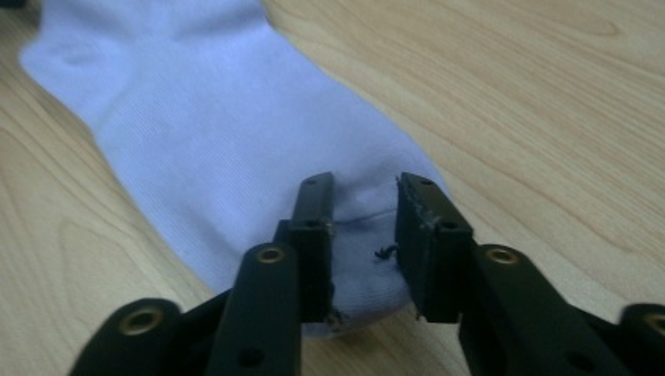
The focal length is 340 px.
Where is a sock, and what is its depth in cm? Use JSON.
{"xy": [212, 118], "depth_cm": 11.3}
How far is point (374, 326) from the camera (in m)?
0.102
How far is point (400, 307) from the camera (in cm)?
9.8
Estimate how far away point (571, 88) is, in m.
0.143
